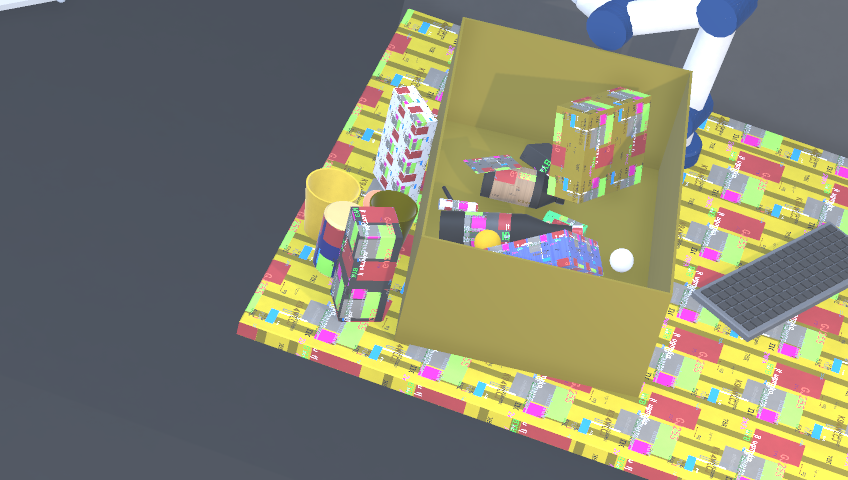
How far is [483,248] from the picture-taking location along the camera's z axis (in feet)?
17.168

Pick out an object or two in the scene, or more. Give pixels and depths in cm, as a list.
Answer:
- keyboard [780, 283]: 550.9 cm
- box [599, 144]: 546.2 cm

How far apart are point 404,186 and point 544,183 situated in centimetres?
24.1

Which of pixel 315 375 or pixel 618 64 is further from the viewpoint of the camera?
pixel 315 375

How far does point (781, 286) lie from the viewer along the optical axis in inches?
216.69

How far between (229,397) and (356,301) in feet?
3.807

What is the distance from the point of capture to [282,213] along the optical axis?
6.777m

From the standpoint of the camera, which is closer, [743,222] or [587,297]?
[587,297]

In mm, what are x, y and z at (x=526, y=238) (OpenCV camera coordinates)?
(166, -2, 5320)

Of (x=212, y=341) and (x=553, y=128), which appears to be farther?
(x=212, y=341)

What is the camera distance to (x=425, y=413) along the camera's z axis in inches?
252.02

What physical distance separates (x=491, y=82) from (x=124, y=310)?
3.796 feet

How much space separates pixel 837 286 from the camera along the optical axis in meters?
5.539

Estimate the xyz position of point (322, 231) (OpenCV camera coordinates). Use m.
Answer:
(-0.163, -0.014, 5.274)

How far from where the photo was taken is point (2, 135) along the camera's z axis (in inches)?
267.16

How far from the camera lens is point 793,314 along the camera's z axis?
546.5cm

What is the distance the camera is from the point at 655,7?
5.552 m

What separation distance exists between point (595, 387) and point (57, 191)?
1.799m
